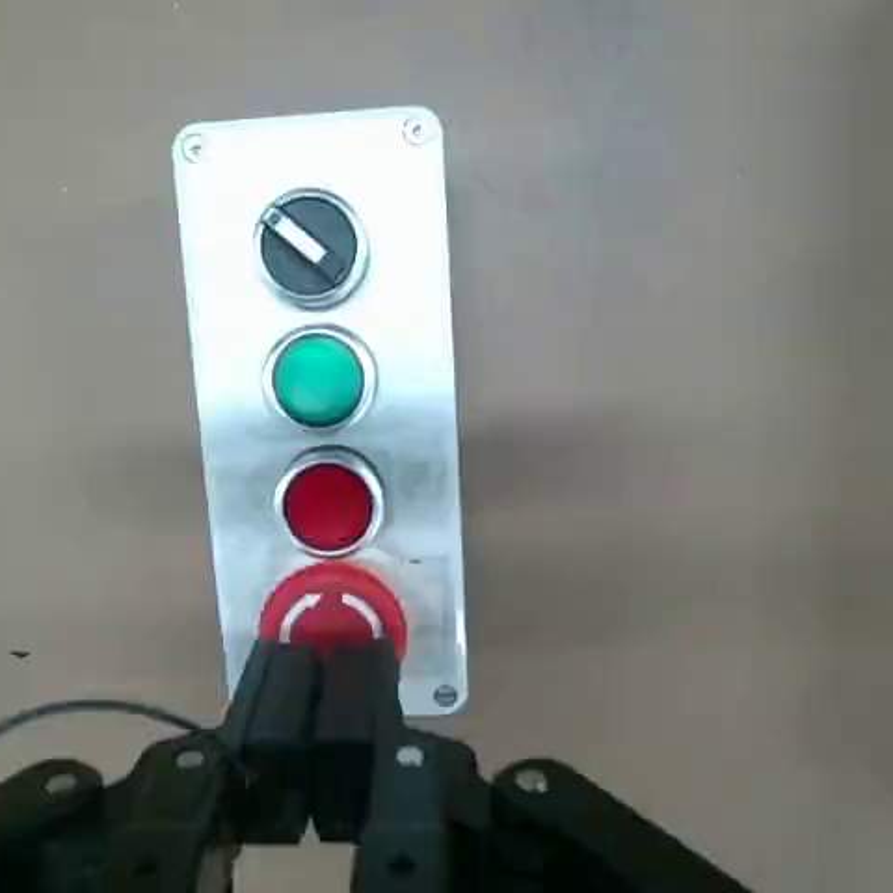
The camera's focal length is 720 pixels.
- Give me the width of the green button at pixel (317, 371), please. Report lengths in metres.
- I'd put it at 0.023 m.
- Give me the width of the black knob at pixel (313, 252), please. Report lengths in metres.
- I'd put it at 0.025 m.
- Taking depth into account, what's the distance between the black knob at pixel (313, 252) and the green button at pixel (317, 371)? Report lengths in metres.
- Straight line: 0.029 m.
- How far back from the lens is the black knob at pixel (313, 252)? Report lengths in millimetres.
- I'd say 176 mm.
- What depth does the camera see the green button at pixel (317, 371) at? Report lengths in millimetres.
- 184 mm.
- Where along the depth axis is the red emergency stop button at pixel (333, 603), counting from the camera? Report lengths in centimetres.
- About 18.5 cm from the camera.
